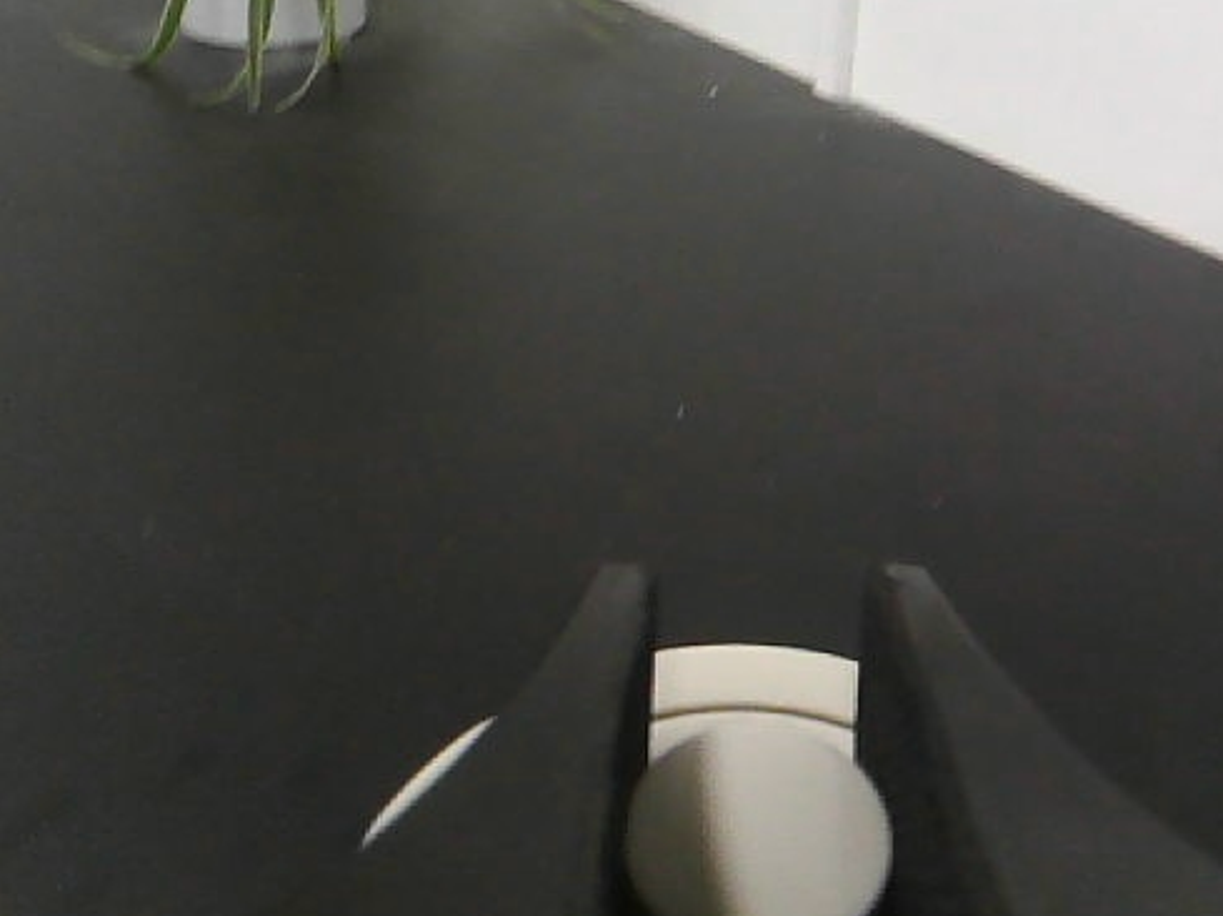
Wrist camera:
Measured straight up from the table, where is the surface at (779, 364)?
0.0 cm
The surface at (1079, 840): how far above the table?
20.3 cm
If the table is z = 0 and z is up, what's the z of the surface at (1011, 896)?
20.4 cm
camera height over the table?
26.5 cm
